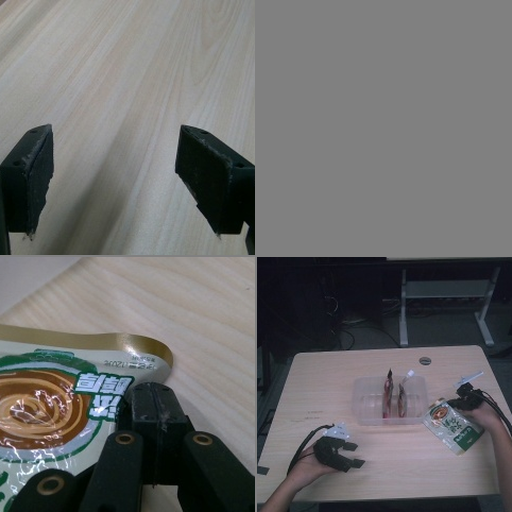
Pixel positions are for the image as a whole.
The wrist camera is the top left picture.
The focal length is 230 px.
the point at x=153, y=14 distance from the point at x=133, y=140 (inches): 4.8
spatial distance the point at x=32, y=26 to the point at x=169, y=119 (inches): 4.7
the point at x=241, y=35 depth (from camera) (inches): 9.1
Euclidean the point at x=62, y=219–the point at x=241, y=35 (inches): 8.8
